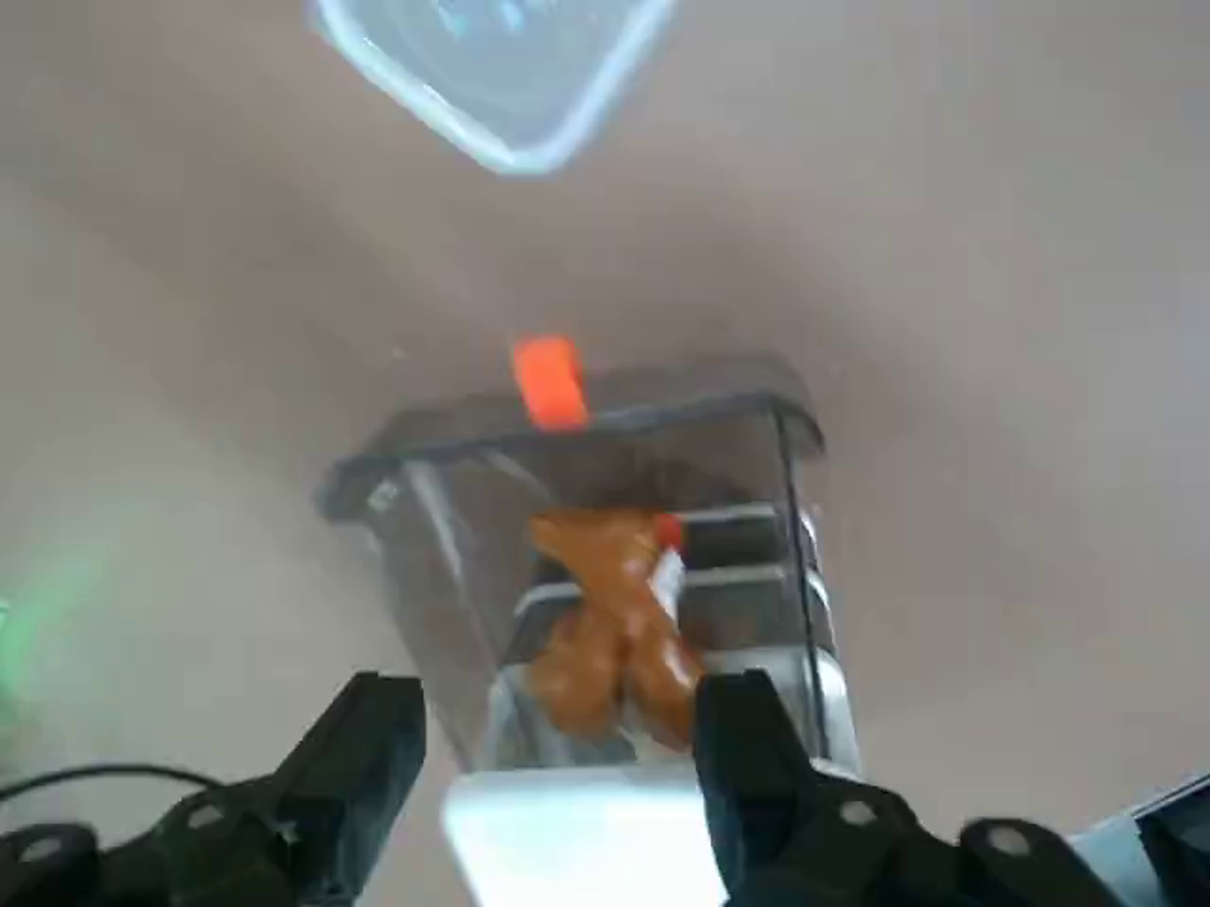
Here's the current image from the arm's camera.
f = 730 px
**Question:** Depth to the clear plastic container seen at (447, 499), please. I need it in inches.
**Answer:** 14.3

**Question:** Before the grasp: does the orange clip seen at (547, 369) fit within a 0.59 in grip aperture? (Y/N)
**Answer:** N

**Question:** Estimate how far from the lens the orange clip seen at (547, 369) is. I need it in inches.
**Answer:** 12.7

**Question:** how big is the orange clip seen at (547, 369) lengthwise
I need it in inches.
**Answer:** 1.7

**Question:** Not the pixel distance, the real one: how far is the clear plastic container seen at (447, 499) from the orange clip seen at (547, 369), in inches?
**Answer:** 3.5

